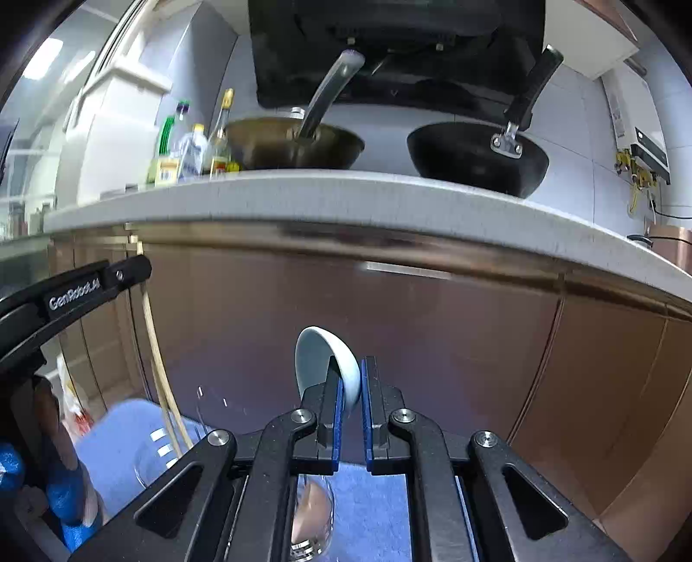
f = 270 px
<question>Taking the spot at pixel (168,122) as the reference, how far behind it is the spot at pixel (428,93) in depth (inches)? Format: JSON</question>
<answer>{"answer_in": 7.2}</answer>
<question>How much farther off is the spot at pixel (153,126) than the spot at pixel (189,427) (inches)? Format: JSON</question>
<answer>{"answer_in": 5.0}</answer>
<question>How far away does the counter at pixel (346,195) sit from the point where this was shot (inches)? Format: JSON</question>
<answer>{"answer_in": 8.6}</answer>
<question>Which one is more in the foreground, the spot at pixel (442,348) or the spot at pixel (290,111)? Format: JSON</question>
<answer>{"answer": "spot at pixel (442,348)"}</answer>
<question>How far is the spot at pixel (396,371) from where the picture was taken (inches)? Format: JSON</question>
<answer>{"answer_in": 10.3}</answer>
